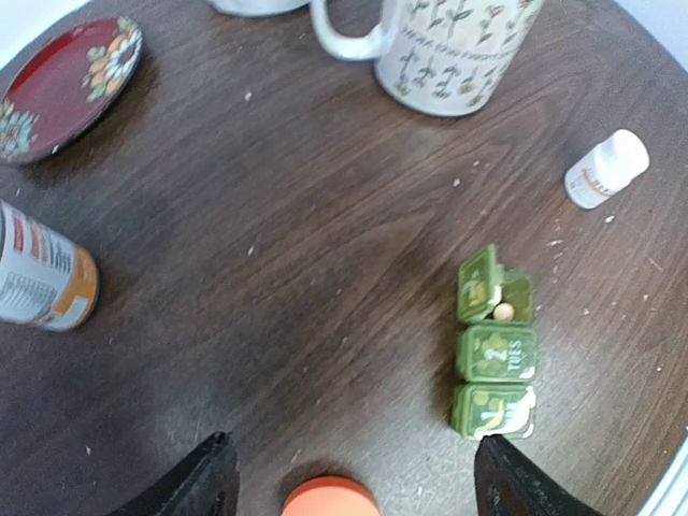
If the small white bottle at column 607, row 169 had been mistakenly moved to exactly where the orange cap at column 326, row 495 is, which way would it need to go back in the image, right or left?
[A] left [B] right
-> [B]
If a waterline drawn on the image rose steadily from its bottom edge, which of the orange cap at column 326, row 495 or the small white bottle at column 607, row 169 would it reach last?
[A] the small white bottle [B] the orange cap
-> [A]
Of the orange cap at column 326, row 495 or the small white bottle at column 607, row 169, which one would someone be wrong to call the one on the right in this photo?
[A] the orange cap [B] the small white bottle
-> [A]
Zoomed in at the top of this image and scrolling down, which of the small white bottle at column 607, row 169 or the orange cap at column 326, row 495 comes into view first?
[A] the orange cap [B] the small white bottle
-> [B]
